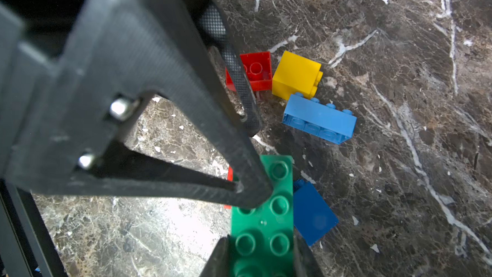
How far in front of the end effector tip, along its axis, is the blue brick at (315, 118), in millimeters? About 99 millimeters.
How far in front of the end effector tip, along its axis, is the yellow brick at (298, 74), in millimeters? About 125 millimeters.
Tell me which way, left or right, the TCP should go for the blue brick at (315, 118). Confirmed: right.
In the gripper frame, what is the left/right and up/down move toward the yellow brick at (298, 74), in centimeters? Go 4 centimeters to the right and 6 centimeters up.
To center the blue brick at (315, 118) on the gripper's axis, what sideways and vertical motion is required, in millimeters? In the gripper frame, pointing the fingers straight at the blue brick at (315, 118) calls for a shift of 51 millimeters to the right and 28 millimeters up.
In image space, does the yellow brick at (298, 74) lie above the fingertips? Yes.
